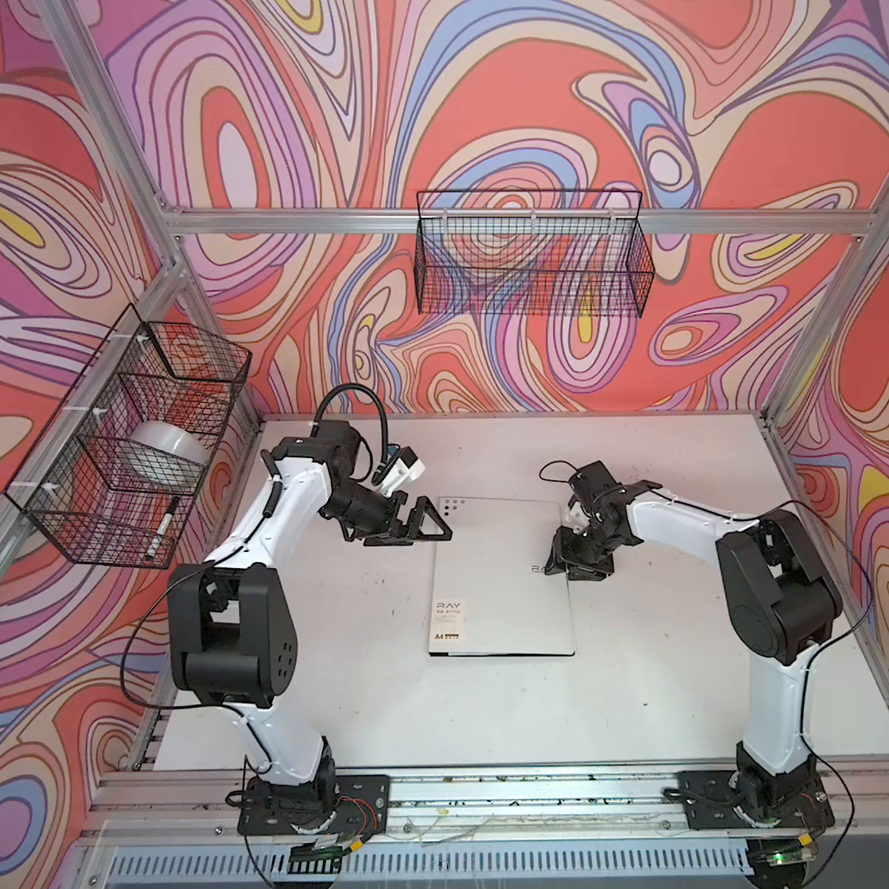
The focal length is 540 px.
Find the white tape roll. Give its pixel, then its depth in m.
(183, 446), 0.750 m
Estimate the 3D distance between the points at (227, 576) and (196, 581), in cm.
2.8
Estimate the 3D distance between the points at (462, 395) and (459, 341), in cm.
15.1
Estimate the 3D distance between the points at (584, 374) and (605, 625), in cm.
55.5
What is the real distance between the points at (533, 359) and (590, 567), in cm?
50.8
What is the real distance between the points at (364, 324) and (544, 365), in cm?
39.0
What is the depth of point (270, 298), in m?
1.038
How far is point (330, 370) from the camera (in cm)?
118.6
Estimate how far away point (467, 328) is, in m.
1.121
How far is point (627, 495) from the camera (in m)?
0.747
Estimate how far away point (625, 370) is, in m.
1.189
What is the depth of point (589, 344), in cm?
115.2
